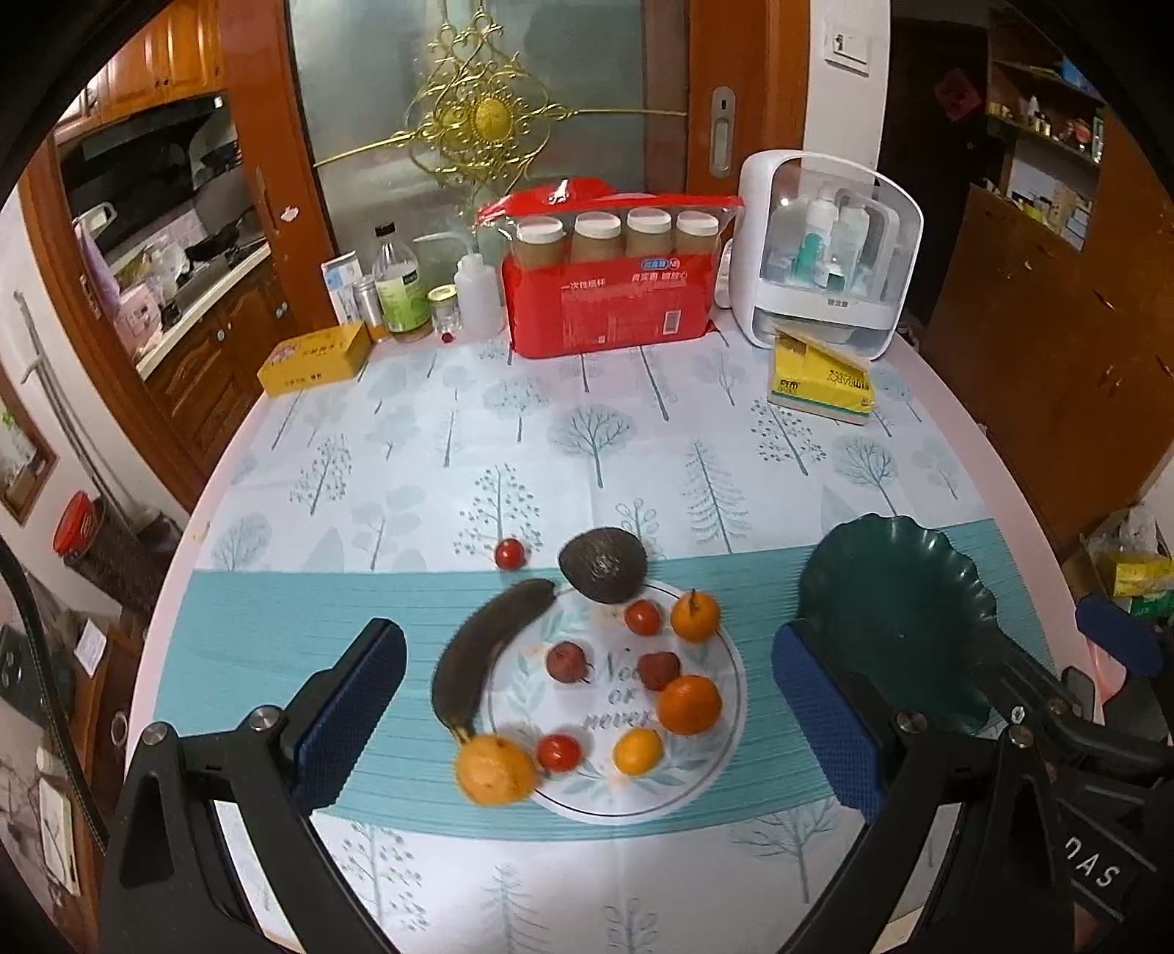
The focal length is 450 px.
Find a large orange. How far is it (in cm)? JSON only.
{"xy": [688, 703], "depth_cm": 27.3}
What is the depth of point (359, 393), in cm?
57.3
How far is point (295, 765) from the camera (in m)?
0.058
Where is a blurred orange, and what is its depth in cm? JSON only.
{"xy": [494, 771], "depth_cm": 24.0}
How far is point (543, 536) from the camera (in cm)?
41.0
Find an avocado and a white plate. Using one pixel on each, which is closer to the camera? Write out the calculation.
Avocado: at (604, 563), depth ≈ 33.2 cm
White plate: at (723, 742), depth ≈ 28.6 cm
Comparison: 28.6 < 33.2
Closer to the camera: white plate
